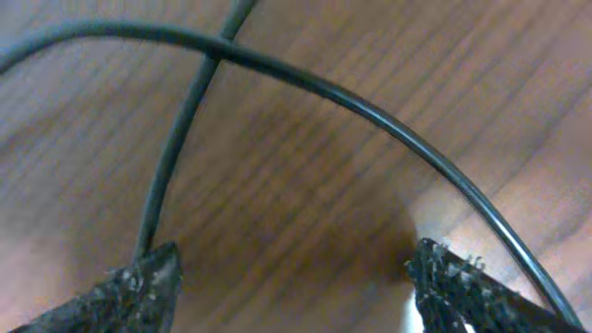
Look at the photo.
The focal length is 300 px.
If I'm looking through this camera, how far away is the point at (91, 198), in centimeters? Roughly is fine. about 10 centimeters
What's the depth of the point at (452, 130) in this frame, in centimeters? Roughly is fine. about 10 centimeters
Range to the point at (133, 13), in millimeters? about 102 millimeters
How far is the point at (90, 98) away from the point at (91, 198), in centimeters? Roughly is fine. about 3 centimeters
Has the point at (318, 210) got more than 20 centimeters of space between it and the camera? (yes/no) no
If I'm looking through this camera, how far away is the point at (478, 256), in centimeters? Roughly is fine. about 10 centimeters
